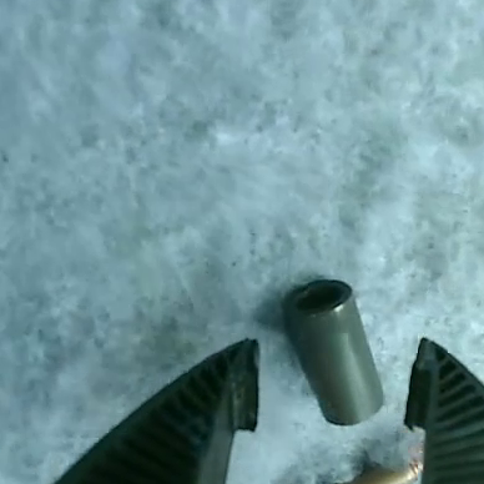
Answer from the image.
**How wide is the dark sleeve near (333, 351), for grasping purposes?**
around 1.8cm

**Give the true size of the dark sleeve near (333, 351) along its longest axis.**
around 3.8cm

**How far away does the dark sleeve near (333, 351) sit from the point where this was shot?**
around 13.8cm

